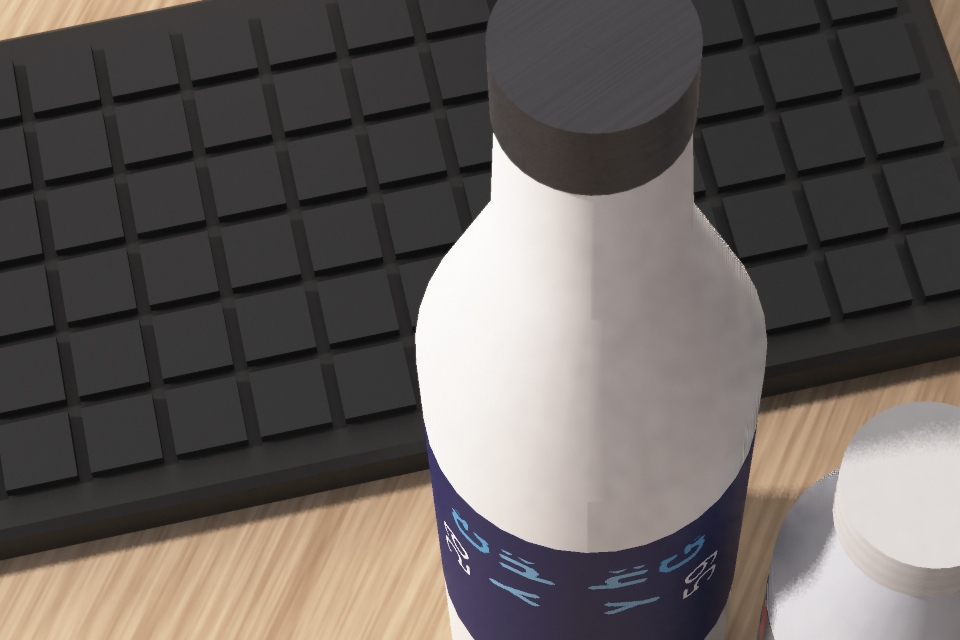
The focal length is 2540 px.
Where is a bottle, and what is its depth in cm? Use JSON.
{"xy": [591, 344], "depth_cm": 39.4}
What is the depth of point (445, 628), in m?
0.556
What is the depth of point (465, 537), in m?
0.462
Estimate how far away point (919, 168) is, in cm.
58.4
